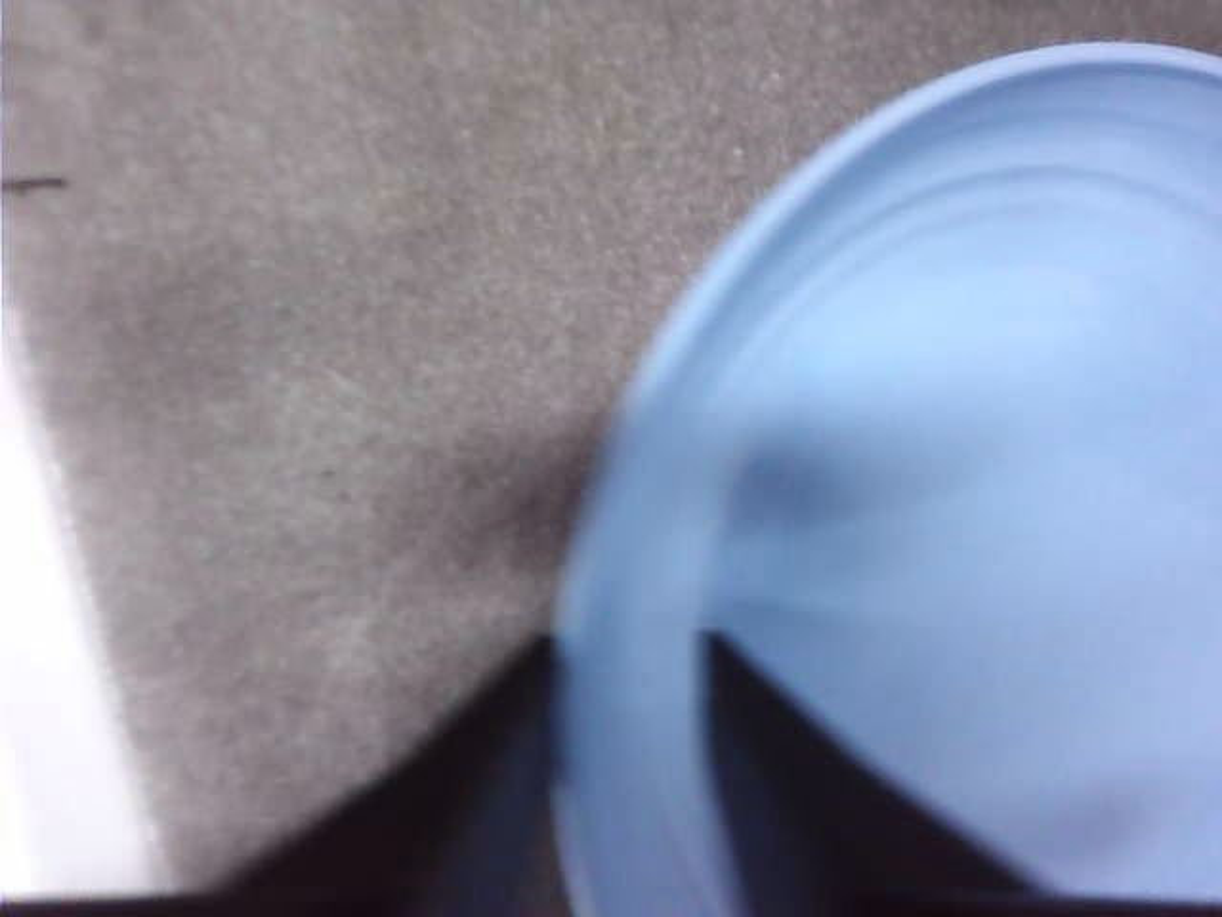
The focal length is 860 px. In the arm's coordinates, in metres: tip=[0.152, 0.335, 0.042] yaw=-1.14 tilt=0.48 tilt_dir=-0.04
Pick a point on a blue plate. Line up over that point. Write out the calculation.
Blue plate: at (913, 457)
Where the gripper would land: (611, 646)
Offset right in the picture ≈ 0.058 m
Offset up in the picture ≈ 0.031 m
Picture right, in the arm's axes = (cos(yaw), sin(yaw)) = (cos(-1.14), sin(-1.14)) = (0.418, -0.909)
Picture up, in the arm's axes = (-sin(yaw), cos(yaw)) = (0.909, 0.418)
Move = offset right * picture right + offset up * picture up = 0.058 * (0.418, -0.909) + 0.031 * (0.909, 0.418) = (0.052, -0.040) m
Goal = tip + move = (0.152, 0.335) + (0.052, -0.040) = (0.204, 0.295) m
Distance to move = sqrt(0.052^2 + (-0.040)^2) = 0.066 m
Lined up before moving (within 0.02 m)? 0.066 >= 0.02, so no
